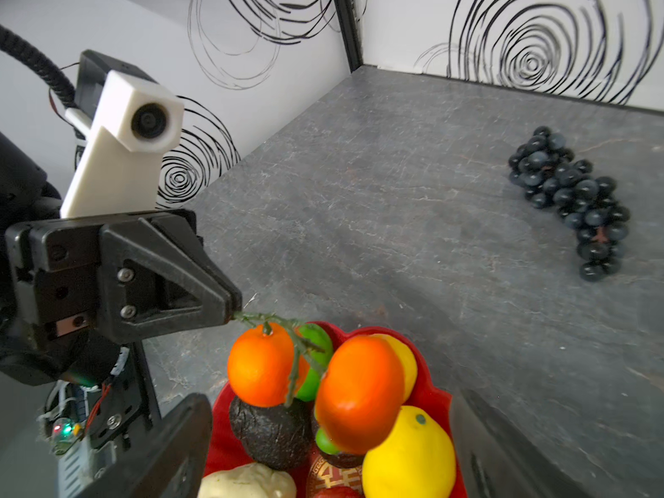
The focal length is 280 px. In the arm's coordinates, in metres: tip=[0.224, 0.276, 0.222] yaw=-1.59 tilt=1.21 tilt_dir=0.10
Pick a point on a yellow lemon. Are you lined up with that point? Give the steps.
Yellow lemon: at (410, 468)
Going straight down, the gripper lands at: (387, 455)
Error right in the picture ≈ 0.013 m
Error up in the picture ≈ -0.007 m
Picture right, in the arm's axes = (cos(yaw), sin(yaw)) = (cos(-1.59), sin(-1.59)) = (-0.019, -1.000)
Picture up, in the arm's axes = (-sin(yaw), cos(yaw)) = (1.000, -0.019)
Move = error right × picture right + error up × picture up = 0.013 × (-0.019, -1.000) + (-0.007) × (1.000, -0.019) = (-0.007, -0.013) m
Goal = tip + move = (0.224, 0.276) + (-0.007, -0.013) = (0.217, 0.263) m
Length of the move = √((-0.007)² + (-0.013)²) = 0.015 m
Lined up (within 0.02 m)? 0.015 < 0.02, so yes
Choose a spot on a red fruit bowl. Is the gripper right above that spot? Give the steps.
Red fruit bowl: at (433, 399)
Going straight down, the gripper lands at: (387, 455)
Error right in the picture ≈ 0.037 m
Error up in the picture ≈ 0.037 m
Picture right, in the arm's axes = (cos(yaw), sin(yaw)) = (cos(-1.59), sin(-1.59)) = (-0.019, -1.000)
Picture up, in the arm's axes = (-sin(yaw), cos(yaw)) = (1.000, -0.019)
Move = error right × picture right + error up × picture up = 0.037 × (-0.019, -1.000) + 0.037 × (1.000, -0.019) = (0.036, -0.038) m
Goal = tip + move = (0.224, 0.276) + (0.036, -0.038) = (0.260, 0.238) m
Length of the move = √(0.036² + (-0.038)²) = 0.052 m
Lined up (within 0.02 m)? 0.052 ≥ 0.02, so no
